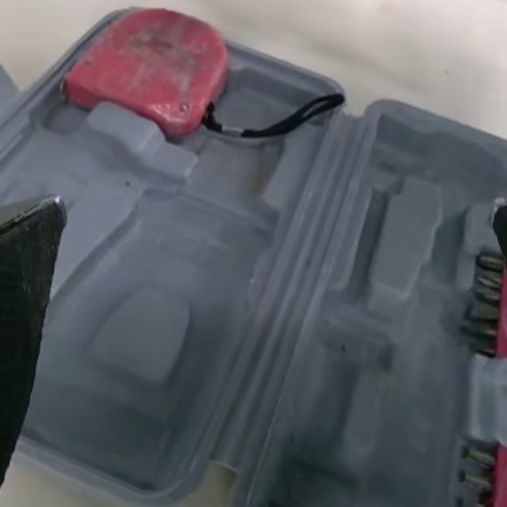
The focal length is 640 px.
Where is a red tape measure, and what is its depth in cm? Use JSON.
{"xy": [147, 70], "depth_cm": 27.5}
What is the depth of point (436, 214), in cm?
25.2
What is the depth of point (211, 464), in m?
0.177
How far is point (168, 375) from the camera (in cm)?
19.3
